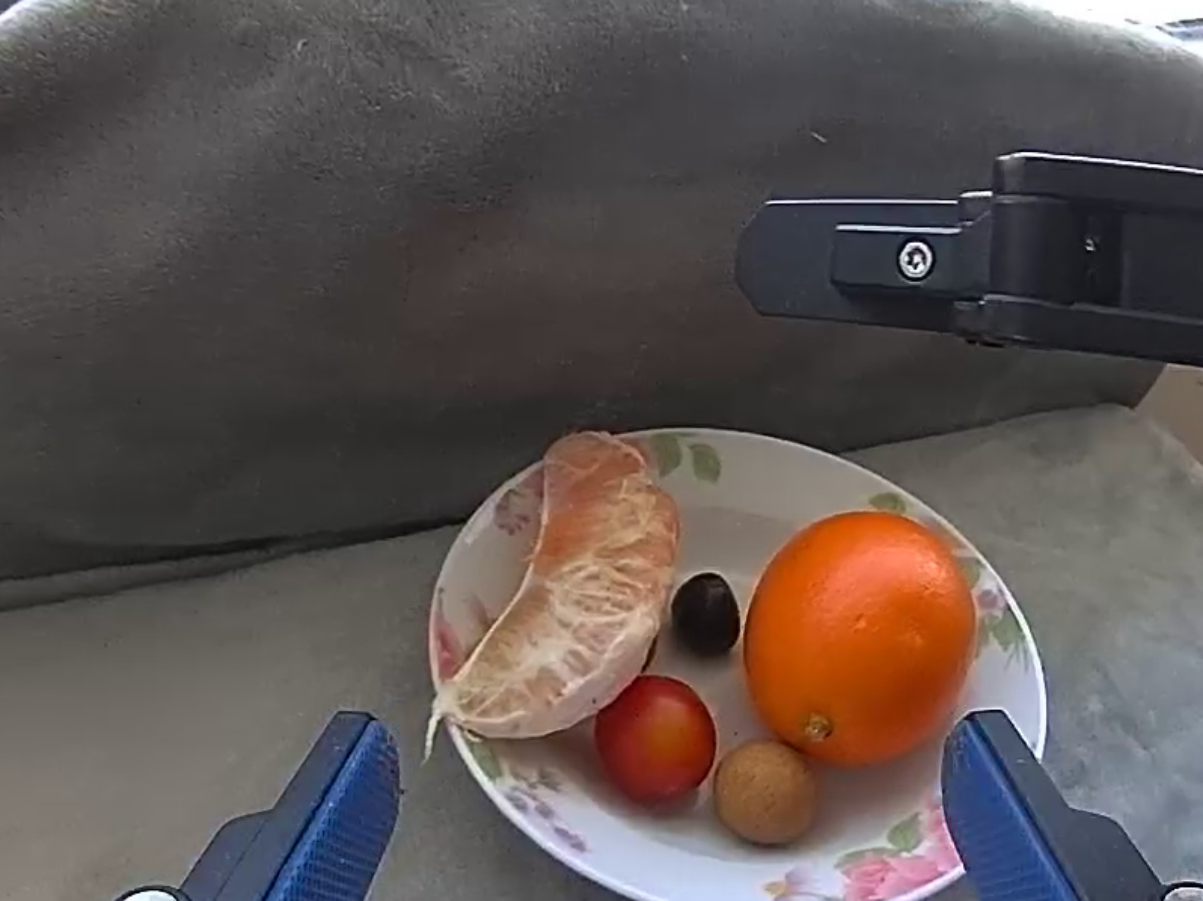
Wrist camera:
- If you stuck a marker halfway between the peeled citrus wedge and the brown longan, which side of the marker would the peeled citrus wedge be on, left or right?
- left
- Where would the floral plate at pixel (841, 876) land, bottom or top, once the image is given a quarter-turn clockwise?
- bottom
- The floral plate at pixel (841, 876) never gets reached by a sideways scan starting at the image centre if the scan goes which way, left or right?
- left
- Suppose a toss meant for the peeled citrus wedge hit the brown longan instead. Did it go wide to the left or right of the target, as seen by the camera?
- right
- If each object's y is its pixel distance from the top edge of the image, which is nearer zero, the red tomato at pixel (656, 740) or the peeled citrus wedge?
- the peeled citrus wedge
